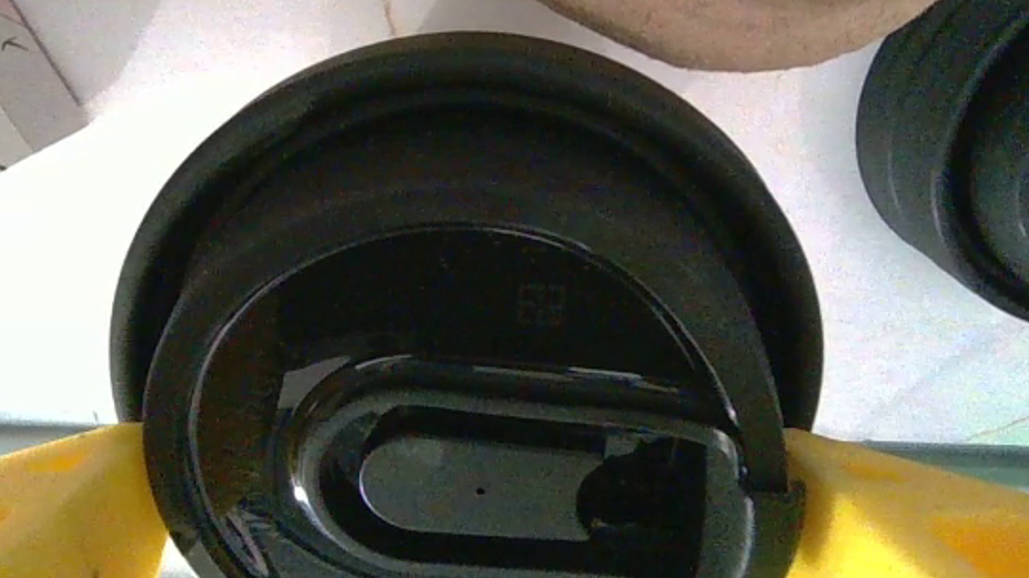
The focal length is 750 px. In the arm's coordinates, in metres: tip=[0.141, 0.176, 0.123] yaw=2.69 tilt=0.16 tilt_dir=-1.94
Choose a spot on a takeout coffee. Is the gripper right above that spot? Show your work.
Takeout coffee: pixel (474, 369)
Spot straight below the gripper: (461, 464)
Offset right in the image ≈ 0.002 m
Offset up in the image ≈ 0.022 m
Image right, in the arm's axes = (cos(yaw), sin(yaw)) = (cos(2.69), sin(2.69)) = (-0.900, 0.436)
Image up, in the arm's axes = (-sin(yaw), cos(yaw)) = (-0.436, -0.900)
Move = offset right × image right + offset up × image up = 0.002 × (-0.900, 0.436) + 0.022 × (-0.436, -0.900) = (-0.011, -0.019) m
Goal = tip + move = (0.141, 0.176) + (-0.011, -0.019) = (0.130, 0.157) m
Length of the move = √((-0.011)² + (-0.019)²) = 0.022 m
Lined up (within 0.02 m)? 0.022 ≥ 0.02, so no
